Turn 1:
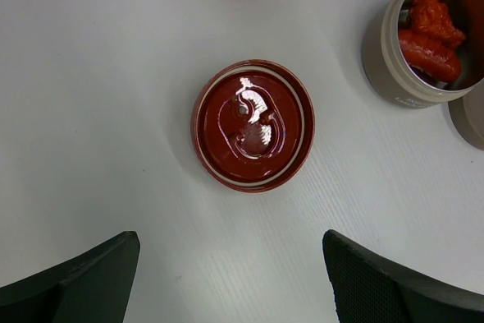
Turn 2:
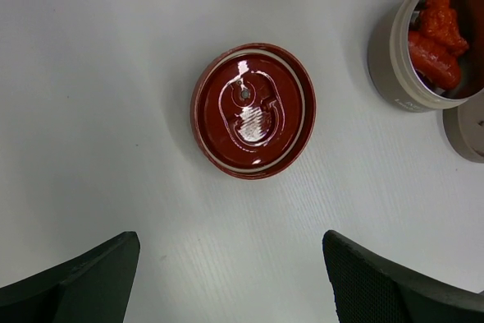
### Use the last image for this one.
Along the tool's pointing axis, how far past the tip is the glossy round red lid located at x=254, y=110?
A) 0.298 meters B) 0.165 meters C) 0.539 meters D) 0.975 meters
B

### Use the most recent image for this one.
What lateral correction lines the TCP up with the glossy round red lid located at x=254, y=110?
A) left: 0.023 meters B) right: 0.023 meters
B

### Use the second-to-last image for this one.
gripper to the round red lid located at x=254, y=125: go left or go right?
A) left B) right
B

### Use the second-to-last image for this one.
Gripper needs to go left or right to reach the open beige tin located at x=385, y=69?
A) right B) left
A

